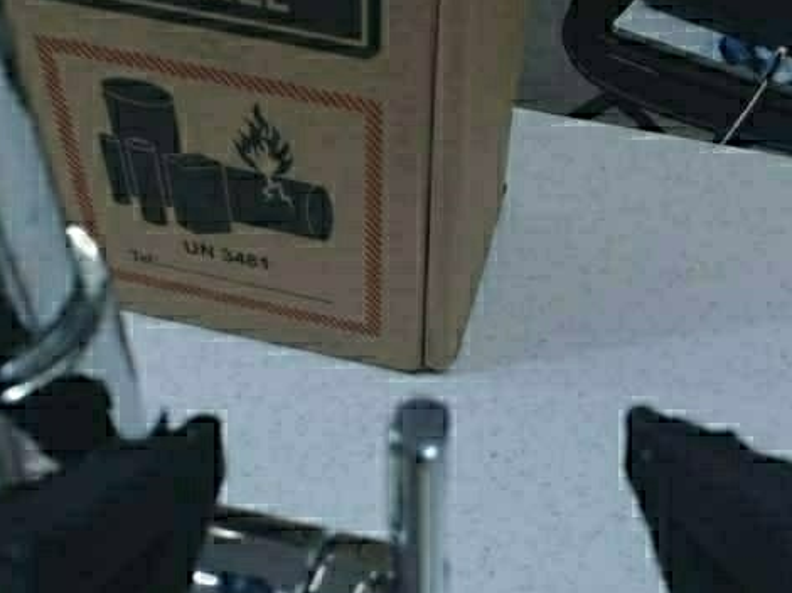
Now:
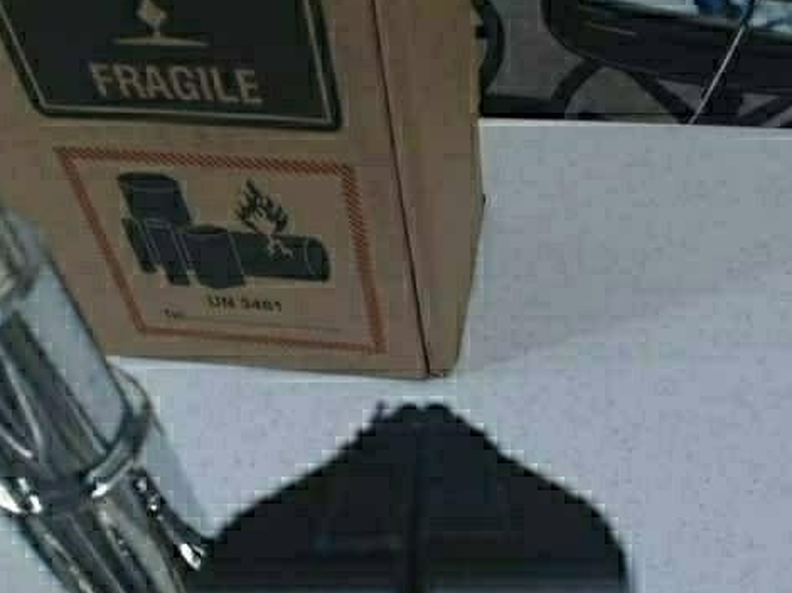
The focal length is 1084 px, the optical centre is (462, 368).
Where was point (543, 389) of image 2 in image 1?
[549, 403]
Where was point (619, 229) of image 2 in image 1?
[649, 243]
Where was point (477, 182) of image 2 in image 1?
[502, 168]
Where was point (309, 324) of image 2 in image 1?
[296, 290]
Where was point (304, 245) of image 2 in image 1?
[307, 193]
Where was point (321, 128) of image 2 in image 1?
[351, 52]
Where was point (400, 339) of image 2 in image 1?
[397, 322]
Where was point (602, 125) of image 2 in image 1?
[640, 132]
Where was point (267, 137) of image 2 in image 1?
[286, 54]
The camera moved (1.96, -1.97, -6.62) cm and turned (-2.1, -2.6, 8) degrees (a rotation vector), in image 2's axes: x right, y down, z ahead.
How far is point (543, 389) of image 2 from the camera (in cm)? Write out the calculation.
In image 1: (549, 403)
Lens distortion: small
Without the rotation = (549, 403) rotated by (2.1, 2.6, -8) degrees = (600, 348)
Parallax in x = 600 - 543 = 57 px
Pixels from centre = 600 - 462 = 138 px
Depth = (focal length · move right - pixels from centre · move ahead) / parallax = (1084 · 1.96 - 138 · (-6.62)) / 57 = (2124.64 - (-913.56)) / 57 = 3038.2 / 57 = 53.3 cm
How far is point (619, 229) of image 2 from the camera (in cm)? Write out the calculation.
In image 1: (649, 243)
Lens distortion: small
Without the rotation = (649, 243) rotated by (2.1, 2.6, -8) degrees = (679, 173)
Parallax in x = 679 - 619 = 60 px
Pixels from centre = 679 - 462 = 217 px
Depth = (focal length · move right - pixels from centre · move ahead) / parallax = (1084 · 1.96 - 217 · (-6.62)) / 60 = (2124.64 - (-1436.54)) / 60 = 3561.18 / 60 = 59.4 cm
